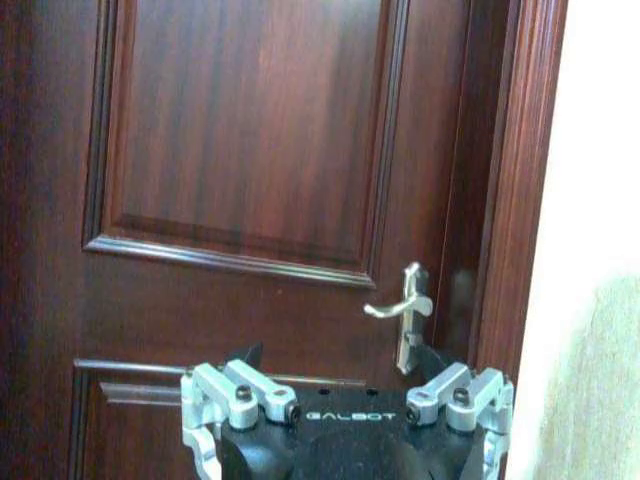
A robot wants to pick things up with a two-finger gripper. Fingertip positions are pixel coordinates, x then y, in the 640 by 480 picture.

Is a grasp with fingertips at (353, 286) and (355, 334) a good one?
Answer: No

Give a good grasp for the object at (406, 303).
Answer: [[389, 326], [399, 278]]

